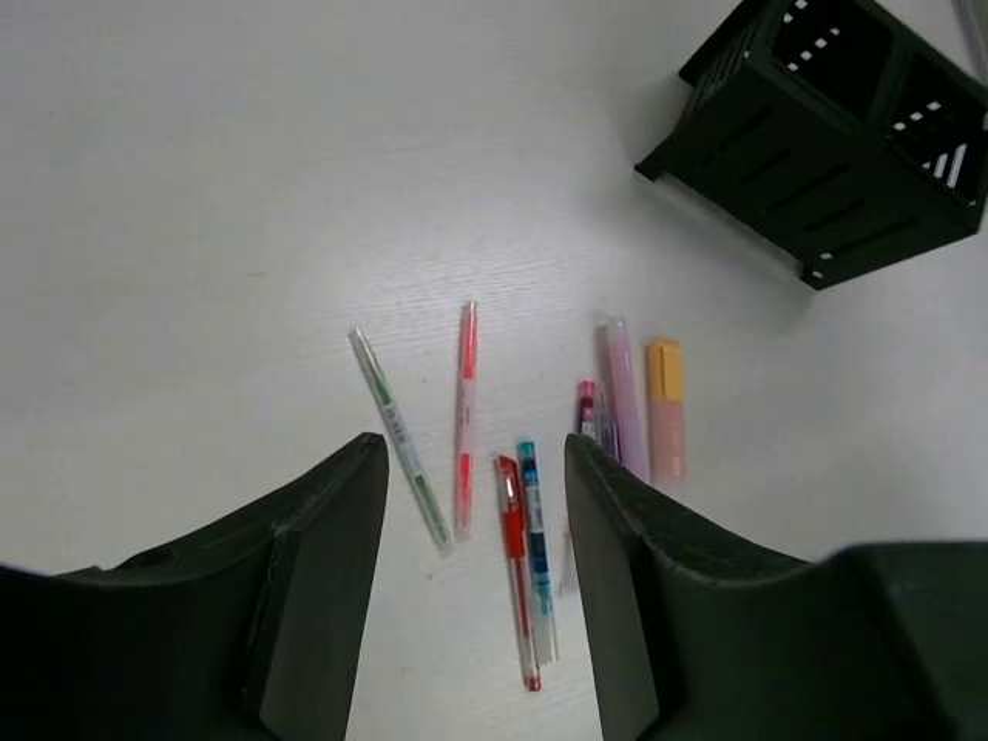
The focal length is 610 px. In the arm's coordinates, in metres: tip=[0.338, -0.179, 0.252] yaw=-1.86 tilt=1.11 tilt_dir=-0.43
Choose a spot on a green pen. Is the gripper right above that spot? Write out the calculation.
Green pen: pixel (399, 437)
Going straight down, the gripper lands at: (384, 479)
Offset right in the image ≈ 0.008 m
Offset up in the image ≈ 0.025 m
Image right, in the arm's axes = (cos(yaw), sin(yaw)) = (cos(-1.86), sin(-1.86)) = (-0.285, -0.958)
Image up, in the arm's axes = (-sin(yaw), cos(yaw)) = (0.958, -0.285)
Move = offset right * image right + offset up * image up = 0.008 * (-0.285, -0.958) + 0.025 * (0.958, -0.285) = (0.022, -0.015) m
New position = tip + move = (0.338, -0.179) + (0.022, -0.015) = (0.360, -0.194) m
Distance to move = sqrt(0.022^2 + (-0.015)^2) = 0.027 m
Lined up (within 0.02 m)? 0.027 >= 0.02, so no
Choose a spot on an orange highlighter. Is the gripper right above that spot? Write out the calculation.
Orange highlighter: pixel (666, 409)
Going straight down, the gripper lands at: (384, 479)
Offset right in the image ≈ 0.193 m
Offset up in the image ≈ 0.049 m
Image right, in the arm's axes = (cos(yaw), sin(yaw)) = (cos(-1.86), sin(-1.86)) = (-0.285, -0.958)
Image up, in the arm's axes = (-sin(yaw), cos(yaw)) = (0.958, -0.285)
Move = offset right * image right + offset up * image up = 0.193 * (-0.285, -0.958) + 0.049 * (0.958, -0.285) = (-0.008, -0.199) m
New position = tip + move = (0.338, -0.179) + (-0.008, -0.199) = (0.330, -0.378) m
Distance to move = sqrt((-0.008)^2 + (-0.199)^2) = 0.199 m
Lined up (within 0.02 m)? 0.199 >= 0.02, so no
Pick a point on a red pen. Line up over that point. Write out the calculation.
Red pen: pixel (516, 564)
Going straight down, the gripper lands at: (384, 479)
Offset right in the image ≈ 0.086 m
Offset up in the image ≈ -0.053 m
Image right, in the arm's axes = (cos(yaw), sin(yaw)) = (cos(-1.86), sin(-1.86)) = (-0.285, -0.958)
Image up, in the arm's axes = (-sin(yaw), cos(yaw)) = (0.958, -0.285)
Move = offset right * image right + offset up * image up = 0.086 * (-0.285, -0.958) + (-0.053) * (0.958, -0.285) = (-0.075, -0.067) m
New position = tip + move = (0.338, -0.179) + (-0.075, -0.067) = (0.263, -0.246) m
Distance to move = sqrt((-0.075)^2 + (-0.067)^2) = 0.101 m
Lined up before the move (within 0.02 m)? 0.101 >= 0.02, so no
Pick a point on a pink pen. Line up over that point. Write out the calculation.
Pink pen: pixel (465, 394)
Going straight down, the gripper lands at: (384, 479)
Offset right in the image ≈ 0.050 m
Offset up in the image ≈ 0.054 m
Image right, in the arm's axes = (cos(yaw), sin(yaw)) = (cos(-1.86), sin(-1.86)) = (-0.285, -0.958)
Image up, in the arm's axes = (-sin(yaw), cos(yaw)) = (0.958, -0.285)
Move = offset right * image right + offset up * image up = 0.050 * (-0.285, -0.958) + 0.054 * (0.958, -0.285) = (0.037, -0.063) m
New position = tip + move = (0.338, -0.179) + (0.037, -0.063) = (0.375, -0.242) m
Distance to move = sqrt(0.037^2 + (-0.063)^2) = 0.073 m
Lined up before the move (within 0.02 m)? 0.073 >= 0.02, so no
